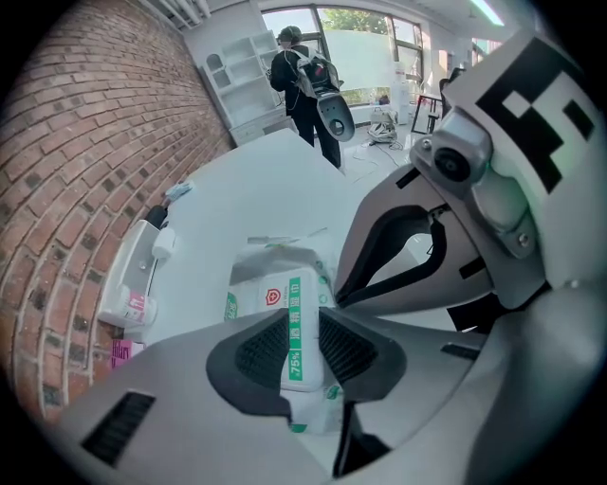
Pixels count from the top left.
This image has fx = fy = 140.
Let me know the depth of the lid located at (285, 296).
11.3 cm
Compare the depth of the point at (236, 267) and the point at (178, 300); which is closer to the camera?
The point at (236, 267)
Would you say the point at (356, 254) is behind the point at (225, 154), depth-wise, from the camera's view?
No
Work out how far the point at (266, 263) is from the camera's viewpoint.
13.7 cm
